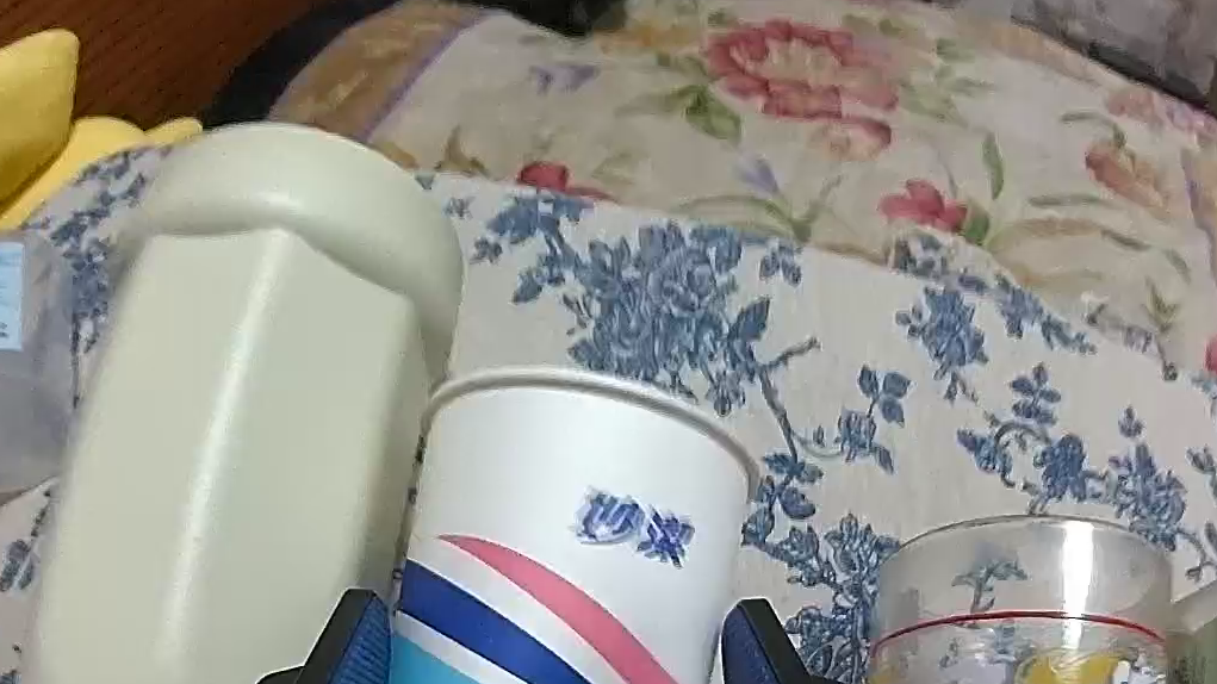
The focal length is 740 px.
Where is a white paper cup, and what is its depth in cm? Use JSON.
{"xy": [564, 597], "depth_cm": 10.7}
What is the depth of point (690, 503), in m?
0.119
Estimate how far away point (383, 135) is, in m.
0.710
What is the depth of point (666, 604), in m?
0.113
